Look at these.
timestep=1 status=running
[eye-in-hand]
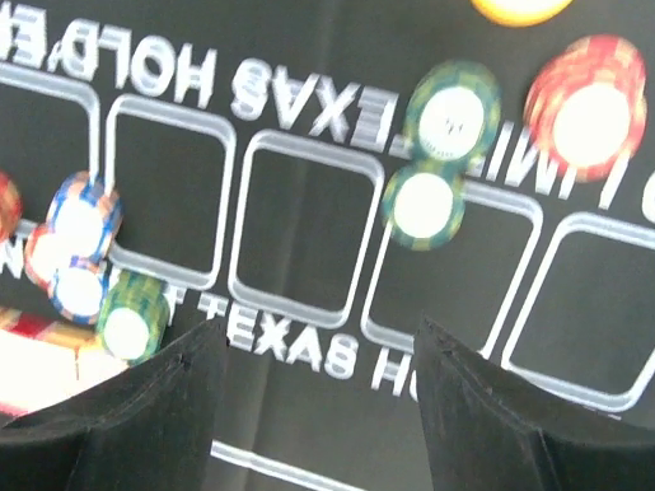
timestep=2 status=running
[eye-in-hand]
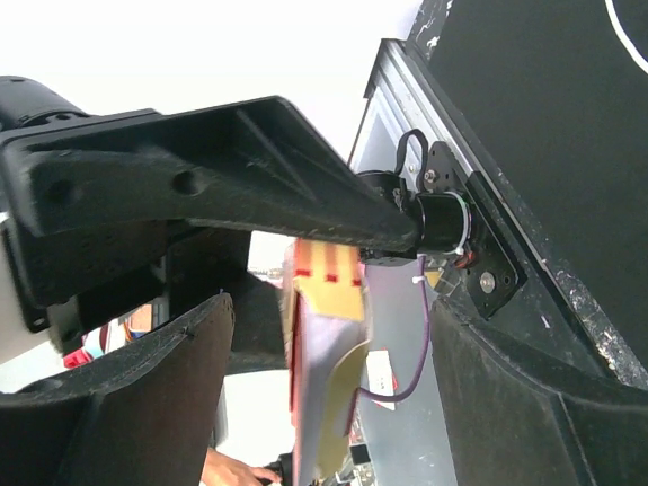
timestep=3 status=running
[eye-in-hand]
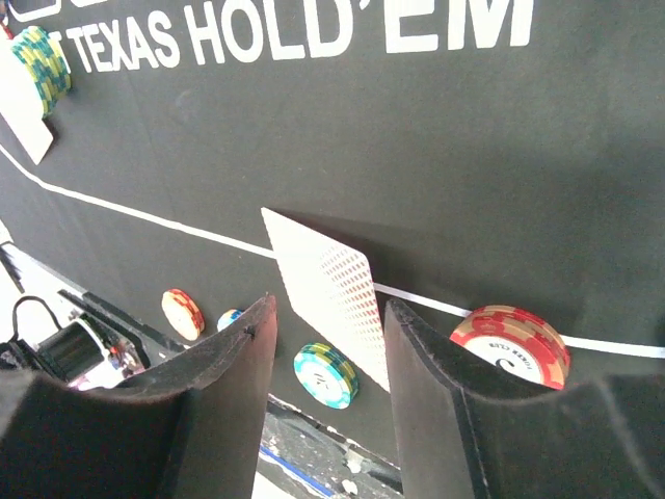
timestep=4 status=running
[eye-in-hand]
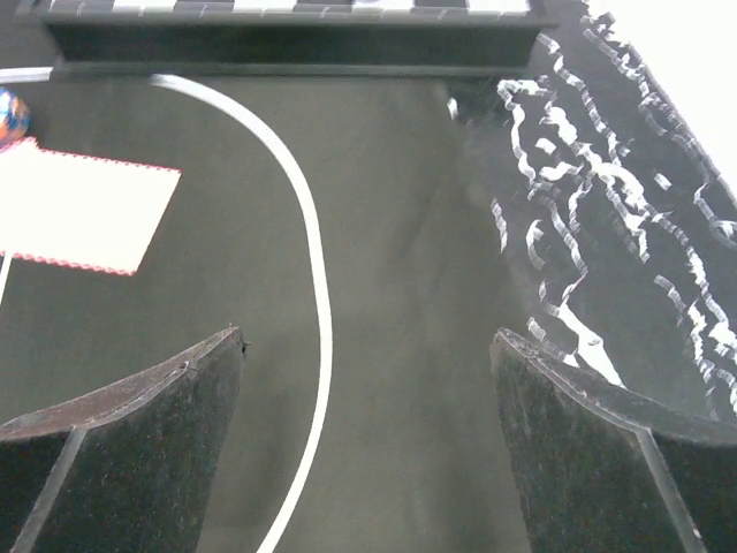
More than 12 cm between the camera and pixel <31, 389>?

Yes

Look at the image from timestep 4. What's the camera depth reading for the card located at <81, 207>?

Looks like 23.6 cm.

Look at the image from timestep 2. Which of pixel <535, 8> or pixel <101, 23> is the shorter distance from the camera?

Pixel <535, 8> is nearer the lens.

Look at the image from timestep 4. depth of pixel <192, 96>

Close to 28.0 cm.

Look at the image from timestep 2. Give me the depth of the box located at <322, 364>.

It's about 13.1 cm away.

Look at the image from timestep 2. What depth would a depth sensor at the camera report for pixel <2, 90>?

About 19.8 cm.

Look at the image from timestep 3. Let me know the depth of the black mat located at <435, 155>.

Its depth is about 13.3 cm.

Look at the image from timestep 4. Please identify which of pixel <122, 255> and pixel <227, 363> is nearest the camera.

Closer: pixel <227, 363>

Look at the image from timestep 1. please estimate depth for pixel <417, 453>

Roughly 30.6 cm from the viewpoint.

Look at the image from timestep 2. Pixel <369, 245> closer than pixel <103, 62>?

Yes

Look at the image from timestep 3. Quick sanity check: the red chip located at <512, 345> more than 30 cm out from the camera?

No

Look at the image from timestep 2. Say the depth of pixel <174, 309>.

Depth: 19.4 cm.

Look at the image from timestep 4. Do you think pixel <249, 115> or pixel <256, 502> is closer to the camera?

Closer: pixel <256, 502>

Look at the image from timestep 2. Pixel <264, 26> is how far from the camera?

I'd estimate 57.2 cm.

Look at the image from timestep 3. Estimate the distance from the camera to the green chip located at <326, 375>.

22.4 cm from the camera.

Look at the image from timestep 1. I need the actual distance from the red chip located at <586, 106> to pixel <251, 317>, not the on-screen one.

approx 20.2 cm

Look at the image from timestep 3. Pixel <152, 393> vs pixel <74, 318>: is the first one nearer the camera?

Yes

